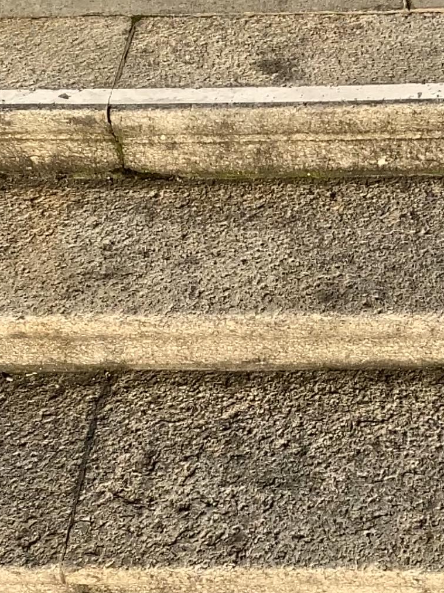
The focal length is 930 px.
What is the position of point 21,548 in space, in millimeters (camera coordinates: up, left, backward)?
(-307, 243, -1138)

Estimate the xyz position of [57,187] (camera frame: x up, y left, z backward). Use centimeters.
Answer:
(17, 26, -152)

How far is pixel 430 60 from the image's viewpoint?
148cm

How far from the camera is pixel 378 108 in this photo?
140 cm

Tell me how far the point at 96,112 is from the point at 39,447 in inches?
20.1

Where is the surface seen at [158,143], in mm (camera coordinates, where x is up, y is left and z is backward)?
(235, 98, -1459)

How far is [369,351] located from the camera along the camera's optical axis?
1274 mm

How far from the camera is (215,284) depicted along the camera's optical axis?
129cm

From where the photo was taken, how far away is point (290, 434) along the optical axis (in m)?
1.25

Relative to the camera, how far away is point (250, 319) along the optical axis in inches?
49.1

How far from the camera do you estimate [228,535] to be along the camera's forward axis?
3.70ft

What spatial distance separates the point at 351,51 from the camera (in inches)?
60.1

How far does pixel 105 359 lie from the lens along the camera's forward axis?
1.34 m
